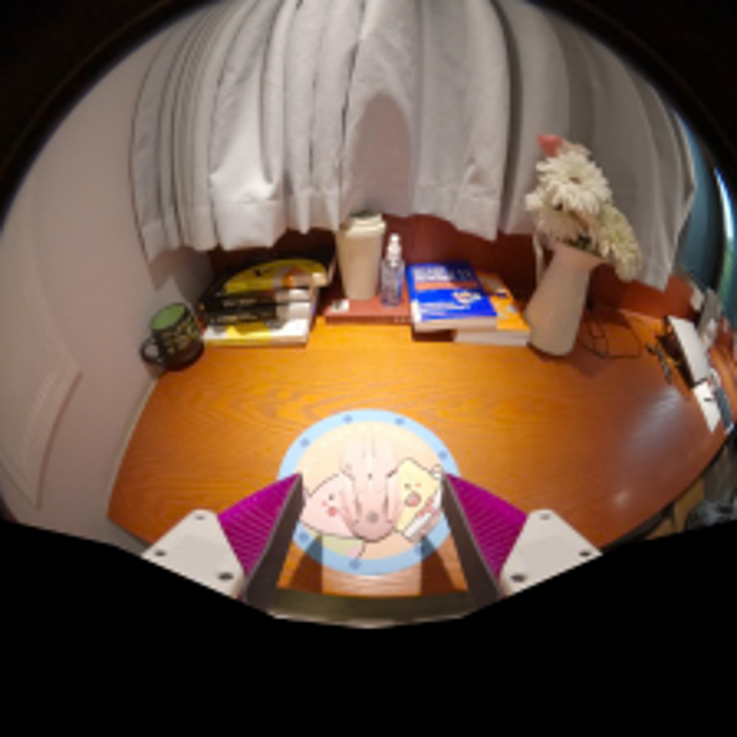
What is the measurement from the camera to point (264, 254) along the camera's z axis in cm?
57.5

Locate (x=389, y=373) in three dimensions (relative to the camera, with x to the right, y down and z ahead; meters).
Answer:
(0.032, 0.009, 0.446)

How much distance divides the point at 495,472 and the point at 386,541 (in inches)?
6.32

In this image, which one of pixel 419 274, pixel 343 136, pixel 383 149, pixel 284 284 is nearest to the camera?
pixel 343 136

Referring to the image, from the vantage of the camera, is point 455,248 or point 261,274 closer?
point 261,274

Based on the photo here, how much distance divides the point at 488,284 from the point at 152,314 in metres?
0.68

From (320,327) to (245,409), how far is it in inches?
8.33

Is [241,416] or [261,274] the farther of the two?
[261,274]

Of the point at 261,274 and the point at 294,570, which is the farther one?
the point at 261,274

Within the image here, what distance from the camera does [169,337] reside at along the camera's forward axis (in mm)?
401

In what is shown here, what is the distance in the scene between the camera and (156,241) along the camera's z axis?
0.37 meters

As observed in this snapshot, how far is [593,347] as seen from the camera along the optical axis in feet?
1.60

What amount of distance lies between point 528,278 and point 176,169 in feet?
2.58

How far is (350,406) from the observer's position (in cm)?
40.3

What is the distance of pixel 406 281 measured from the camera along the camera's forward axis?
580 mm

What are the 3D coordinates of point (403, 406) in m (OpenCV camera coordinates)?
(0.048, 0.054, 0.402)

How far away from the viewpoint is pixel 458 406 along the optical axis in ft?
1.31

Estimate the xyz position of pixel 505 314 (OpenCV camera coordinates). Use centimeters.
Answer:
(25.7, -10.1, 49.6)

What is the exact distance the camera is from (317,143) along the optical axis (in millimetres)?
296

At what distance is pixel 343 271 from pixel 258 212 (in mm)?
215

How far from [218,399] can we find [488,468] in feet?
1.33

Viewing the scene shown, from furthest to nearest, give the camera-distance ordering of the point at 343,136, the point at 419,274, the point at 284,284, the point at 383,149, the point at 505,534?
the point at 419,274, the point at 284,284, the point at 383,149, the point at 343,136, the point at 505,534

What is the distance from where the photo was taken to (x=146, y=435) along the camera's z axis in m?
0.35
